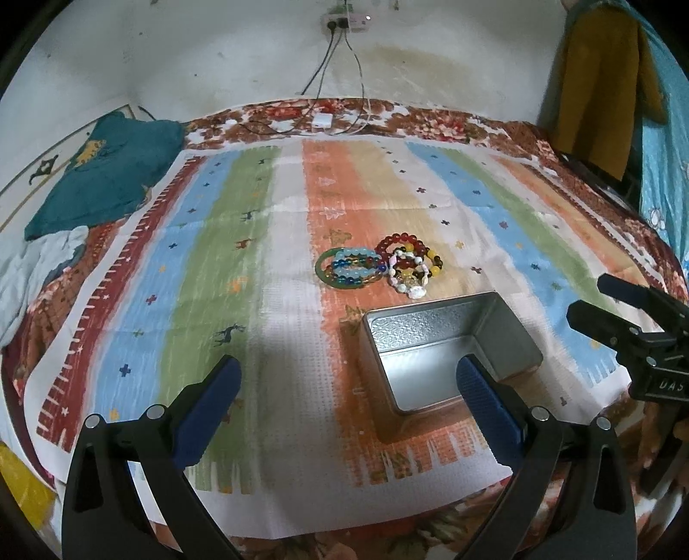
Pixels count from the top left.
**Tell me how far it is between the spot at (439, 88) and the spot at (360, 183). Report lengths in mm. A rough figure will do.**
About 854 millimeters.

**the spot at (313, 254) or the spot at (360, 183) nearer to camera**
The spot at (313, 254) is nearer the lens.

**Quick one: depth of the spot at (439, 88) (mm)? A rough figure will do.**
Roughly 897 millimeters.

